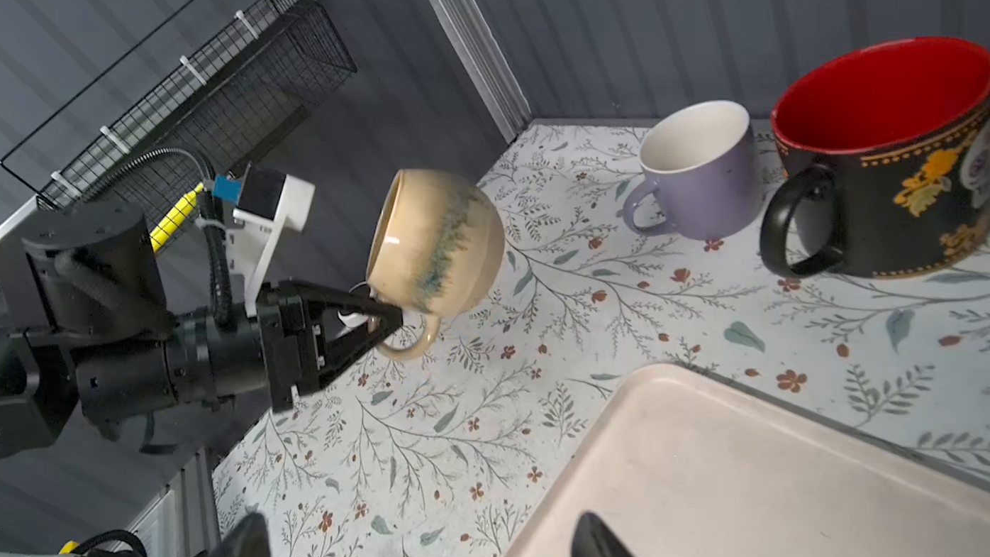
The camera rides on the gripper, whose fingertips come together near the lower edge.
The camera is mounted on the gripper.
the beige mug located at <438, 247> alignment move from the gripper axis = 0.7 cm right, 4.5 cm down.
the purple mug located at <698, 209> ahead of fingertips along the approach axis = 32.3 cm.
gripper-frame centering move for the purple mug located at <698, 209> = 23.0 cm right, 5.2 cm down.
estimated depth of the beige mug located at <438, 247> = 32.3 cm.
